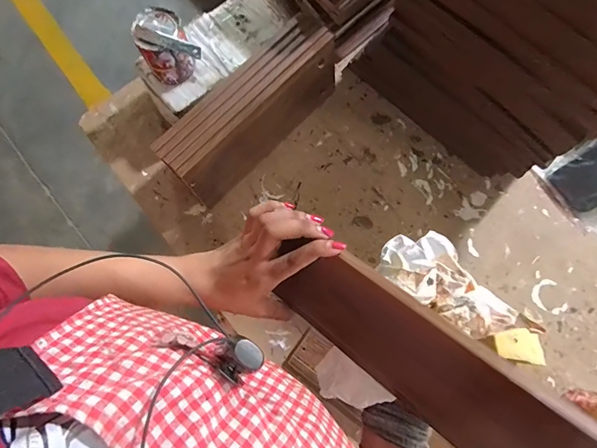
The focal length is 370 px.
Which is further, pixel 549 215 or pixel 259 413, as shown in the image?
pixel 549 215

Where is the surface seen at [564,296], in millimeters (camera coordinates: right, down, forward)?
(415, 113, 599)

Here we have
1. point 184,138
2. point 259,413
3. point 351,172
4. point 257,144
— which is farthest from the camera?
point 351,172

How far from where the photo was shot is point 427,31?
51.2 centimetres

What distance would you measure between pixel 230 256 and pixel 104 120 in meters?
0.399

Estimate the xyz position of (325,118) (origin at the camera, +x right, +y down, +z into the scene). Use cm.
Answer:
(4.6, -18.1, 63.8)

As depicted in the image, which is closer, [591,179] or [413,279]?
[413,279]

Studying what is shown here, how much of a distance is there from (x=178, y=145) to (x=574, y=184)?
606 millimetres

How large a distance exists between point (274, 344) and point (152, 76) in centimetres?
43.3

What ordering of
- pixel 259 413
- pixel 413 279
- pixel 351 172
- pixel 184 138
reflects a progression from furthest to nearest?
1. pixel 351 172
2. pixel 184 138
3. pixel 413 279
4. pixel 259 413

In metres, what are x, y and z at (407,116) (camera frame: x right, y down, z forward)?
(0.185, -0.185, 0.643)

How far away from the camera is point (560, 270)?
60.7 centimetres

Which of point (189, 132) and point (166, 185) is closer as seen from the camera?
point (189, 132)

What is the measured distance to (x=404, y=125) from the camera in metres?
0.634

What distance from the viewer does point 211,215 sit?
58.9 centimetres

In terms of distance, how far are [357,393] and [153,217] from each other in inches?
15.77

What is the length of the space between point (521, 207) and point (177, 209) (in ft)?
1.848

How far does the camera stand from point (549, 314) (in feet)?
1.938

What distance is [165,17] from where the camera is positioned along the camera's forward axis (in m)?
0.472

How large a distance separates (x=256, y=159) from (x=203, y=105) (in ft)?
0.407

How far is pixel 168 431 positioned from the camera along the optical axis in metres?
0.202

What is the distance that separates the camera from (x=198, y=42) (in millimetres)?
544

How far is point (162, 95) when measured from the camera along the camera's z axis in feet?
1.730
